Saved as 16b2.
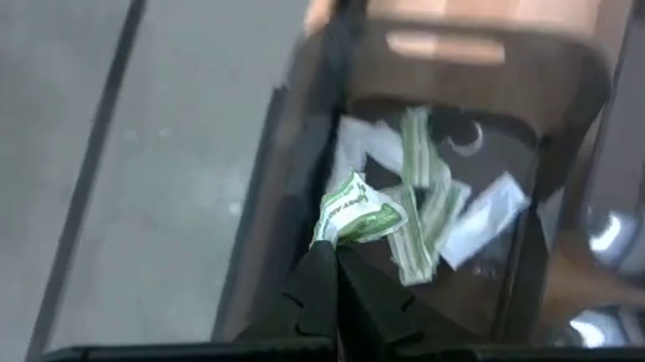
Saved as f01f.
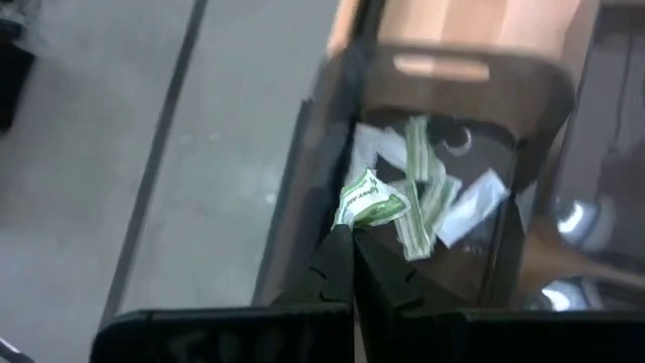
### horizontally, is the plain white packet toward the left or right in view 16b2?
Right.

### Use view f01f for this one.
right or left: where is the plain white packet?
Right.

